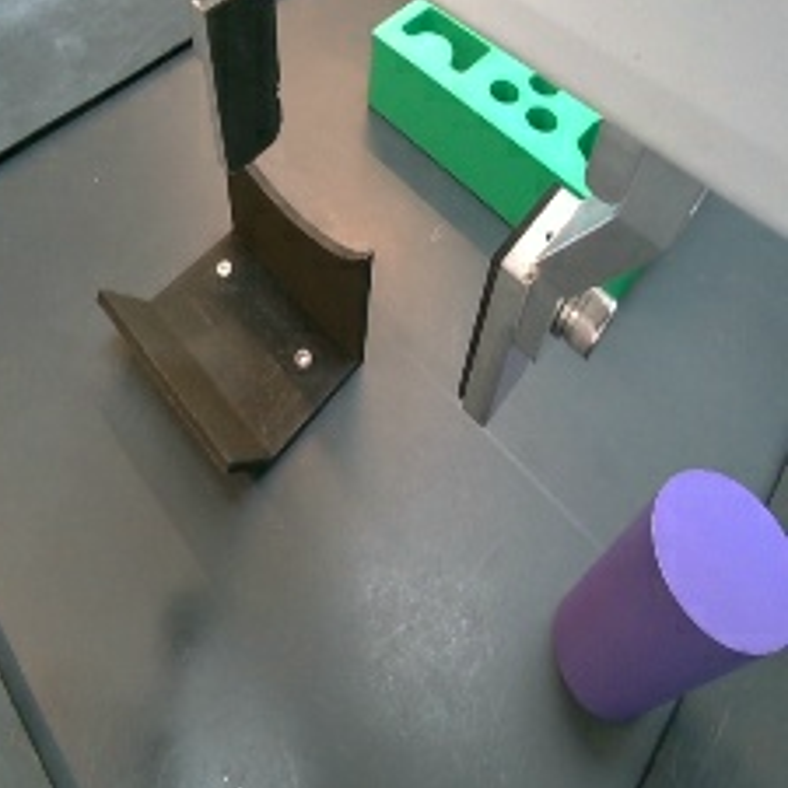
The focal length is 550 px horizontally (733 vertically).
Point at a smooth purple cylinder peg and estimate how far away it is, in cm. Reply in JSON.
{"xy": [691, 593], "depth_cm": 18.3}
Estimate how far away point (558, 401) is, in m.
0.33
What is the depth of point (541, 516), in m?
0.30
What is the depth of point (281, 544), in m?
0.29
